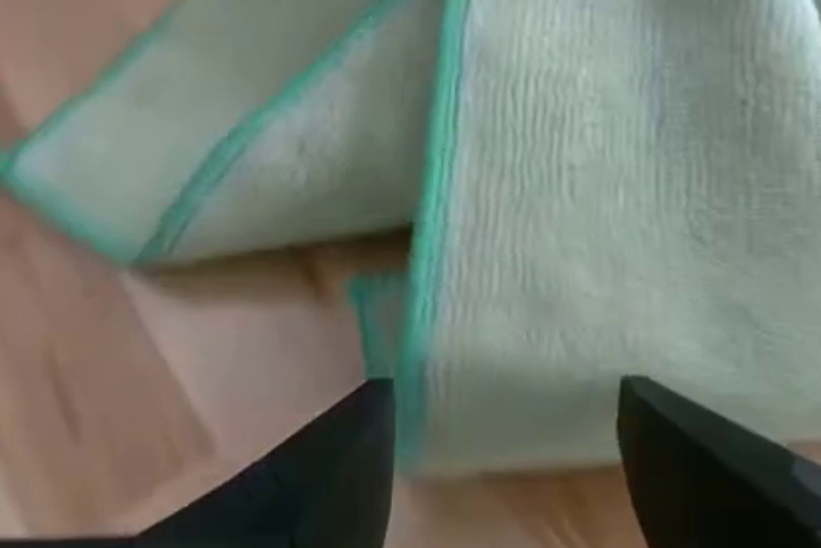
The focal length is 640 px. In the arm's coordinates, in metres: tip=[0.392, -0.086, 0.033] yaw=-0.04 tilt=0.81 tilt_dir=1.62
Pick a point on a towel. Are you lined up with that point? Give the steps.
Towel: at (663, 137)
Where the gripper would land if lowered vertically: (512, 429)
Offset right in the picture ≈ 0.033 m
Offset up in the picture ≈ 0.056 m
Picture right, in the arm's axes = (cos(yaw), sin(yaw)) = (cos(-0.04), sin(-0.04)) = (0.999, -0.040)
Picture up, in the arm's axes = (-sin(yaw), cos(yaw)) = (0.040, 0.999)
Move = offset right × picture right + offset up × picture up = 0.033 × (0.999, -0.040) + 0.056 × (0.040, 0.999) = (0.035, 0.055) m
Goal = tip + move = (0.392, -0.086) + (0.035, 0.055) = (0.427, -0.031) m
Length of the move = √(0.035² + 0.055²) = 0.065 m
Lined up (within 0.02 m)? 0.065 ≥ 0.02, so no
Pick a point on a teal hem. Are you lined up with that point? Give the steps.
Teal hem: at (444, 125)
Where the gripper would land if lowered vertically: (512, 429)
Offset right in the picture ≈ -0.012 m
Offset up in the picture ≈ 0.057 m
Picture right, in the arm's axes = (cos(yaw), sin(yaw)) = (cos(-0.04), sin(-0.04)) = (0.999, -0.040)
Picture up, in the arm's axes = (-sin(yaw), cos(yaw)) = (0.040, 0.999)
Move = offset right × picture right + offset up × picture up = -0.012 × (0.999, -0.040) + 0.057 × (0.040, 0.999) = (-0.010, 0.057) m
Goal = tip + move = (0.392, -0.086) + (-0.010, 0.057) = (0.382, -0.029) m
Length of the move = √((-0.010)² + 0.057²) = 0.058 m
Lined up (within 0.02 m)? 0.058 ≥ 0.02, so no
